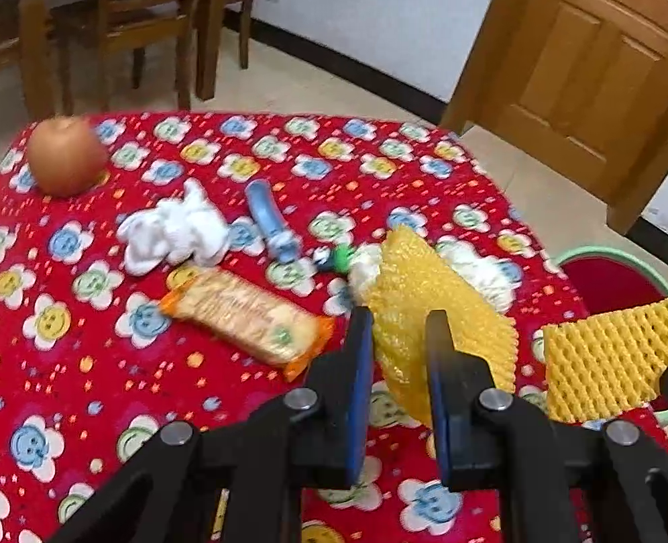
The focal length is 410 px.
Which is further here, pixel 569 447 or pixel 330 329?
pixel 330 329

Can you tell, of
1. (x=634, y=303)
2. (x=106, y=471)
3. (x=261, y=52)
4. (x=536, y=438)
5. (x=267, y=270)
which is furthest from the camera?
(x=261, y=52)

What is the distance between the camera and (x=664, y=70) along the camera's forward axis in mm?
1144

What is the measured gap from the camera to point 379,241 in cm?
34.4

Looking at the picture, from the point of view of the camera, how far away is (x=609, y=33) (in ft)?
3.990

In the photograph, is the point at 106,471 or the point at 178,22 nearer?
the point at 106,471

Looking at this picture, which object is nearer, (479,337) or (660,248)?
(479,337)

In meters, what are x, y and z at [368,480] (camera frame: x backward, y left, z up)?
(-0.208, -0.015, -0.117)

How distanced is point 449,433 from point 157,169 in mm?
358

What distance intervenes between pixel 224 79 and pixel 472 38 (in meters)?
1.103

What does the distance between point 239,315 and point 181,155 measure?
0.206 meters

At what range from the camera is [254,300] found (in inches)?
10.17

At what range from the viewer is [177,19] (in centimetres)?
104.9

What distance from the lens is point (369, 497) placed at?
0.663 ft

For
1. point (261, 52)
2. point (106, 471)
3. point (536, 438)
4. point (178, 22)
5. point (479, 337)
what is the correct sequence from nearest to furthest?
point (536, 438) < point (479, 337) < point (106, 471) < point (178, 22) < point (261, 52)

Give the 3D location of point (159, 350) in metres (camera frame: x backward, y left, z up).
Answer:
(-0.242, 0.111, -0.051)

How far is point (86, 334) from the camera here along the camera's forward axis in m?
0.234

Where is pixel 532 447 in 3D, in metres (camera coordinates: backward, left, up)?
(-0.061, -0.032, -0.032)

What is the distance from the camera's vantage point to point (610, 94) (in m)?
1.362

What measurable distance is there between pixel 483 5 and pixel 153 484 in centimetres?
176.1

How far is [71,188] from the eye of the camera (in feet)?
0.979

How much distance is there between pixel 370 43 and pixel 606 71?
109.3 cm
